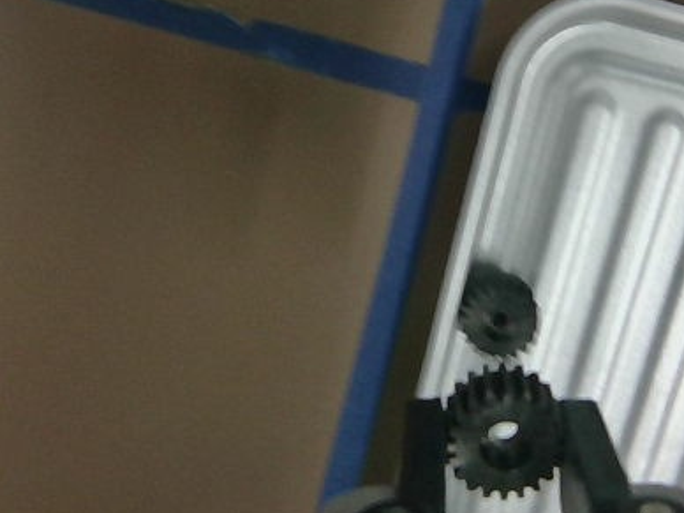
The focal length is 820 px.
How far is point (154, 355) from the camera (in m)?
0.238
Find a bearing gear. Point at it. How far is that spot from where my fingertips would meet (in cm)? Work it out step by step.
Where the fingertips would meet: at (501, 452), depth ≈ 16.0 cm
Bearing gear: at (505, 438), depth ≈ 14.3 cm
Forward = object depth - fingertip depth = 14.3 - 16.0 = -1.7 cm
Right of the fingertips ≈ -0.1 cm
Down from the fingertips ≈ -0.8 cm
Total distance = sqrt(forward^2 + right^2 + down^2) = sqrt((-1.7)^2 + (-0.1)^2 + (-0.8)^2) = 1.9 cm
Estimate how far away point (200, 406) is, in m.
0.241
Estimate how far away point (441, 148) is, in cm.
22.4
